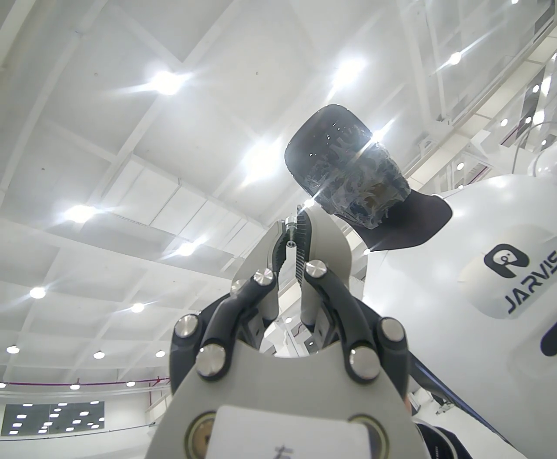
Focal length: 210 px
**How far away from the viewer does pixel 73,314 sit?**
It's 3.39 metres away.

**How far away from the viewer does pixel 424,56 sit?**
It's 3.09 metres away.

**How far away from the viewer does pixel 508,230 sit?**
It's 0.21 metres away.

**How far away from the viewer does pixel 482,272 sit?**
It's 0.20 metres away.

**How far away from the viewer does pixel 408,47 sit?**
It's 2.94 metres away.

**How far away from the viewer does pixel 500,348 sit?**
It's 0.18 metres away.

